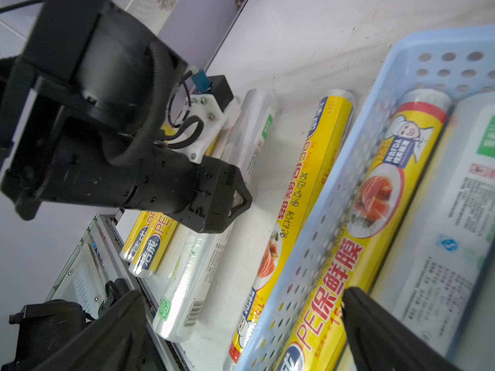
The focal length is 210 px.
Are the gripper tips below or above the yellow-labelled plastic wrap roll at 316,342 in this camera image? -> above
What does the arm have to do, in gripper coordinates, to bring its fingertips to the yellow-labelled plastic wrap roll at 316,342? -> right 59mm, down 94mm, forward 33mm
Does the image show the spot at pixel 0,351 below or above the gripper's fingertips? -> below
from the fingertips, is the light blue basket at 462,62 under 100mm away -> no
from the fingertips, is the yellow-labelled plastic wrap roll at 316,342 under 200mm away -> yes
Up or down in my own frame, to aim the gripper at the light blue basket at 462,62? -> up
